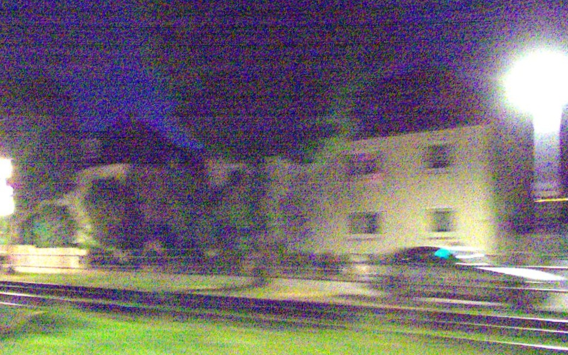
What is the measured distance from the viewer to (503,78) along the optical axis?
1158 centimetres

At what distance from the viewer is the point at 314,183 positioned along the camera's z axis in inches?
1274

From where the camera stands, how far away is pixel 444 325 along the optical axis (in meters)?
10.6

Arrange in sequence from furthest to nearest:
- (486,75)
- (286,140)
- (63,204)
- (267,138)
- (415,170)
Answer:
(63,204), (415,170), (286,140), (267,138), (486,75)

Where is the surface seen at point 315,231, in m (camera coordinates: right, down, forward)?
(1.54, 2.73, 32.05)

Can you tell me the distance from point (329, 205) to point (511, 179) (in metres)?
9.15

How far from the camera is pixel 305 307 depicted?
14.0 metres

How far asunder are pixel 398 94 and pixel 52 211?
20.9m

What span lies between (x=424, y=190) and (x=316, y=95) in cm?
1286

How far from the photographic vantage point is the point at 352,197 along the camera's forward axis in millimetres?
31179

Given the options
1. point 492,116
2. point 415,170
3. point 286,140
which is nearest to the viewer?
point 286,140

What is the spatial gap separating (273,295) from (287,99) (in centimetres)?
549

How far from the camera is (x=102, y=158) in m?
41.8

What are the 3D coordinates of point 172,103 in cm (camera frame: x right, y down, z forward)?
(-369, -240, 1983)

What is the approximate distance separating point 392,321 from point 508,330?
1857 mm

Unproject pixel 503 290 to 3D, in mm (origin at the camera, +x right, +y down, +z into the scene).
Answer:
(4752, 2460, 14093)

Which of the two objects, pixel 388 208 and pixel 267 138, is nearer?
pixel 267 138

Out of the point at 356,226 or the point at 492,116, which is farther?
the point at 356,226

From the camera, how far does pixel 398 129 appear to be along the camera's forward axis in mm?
29754

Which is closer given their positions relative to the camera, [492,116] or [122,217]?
[492,116]

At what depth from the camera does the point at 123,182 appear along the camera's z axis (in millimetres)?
33281

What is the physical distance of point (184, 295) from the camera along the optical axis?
15.6 m

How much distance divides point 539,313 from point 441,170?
1731cm
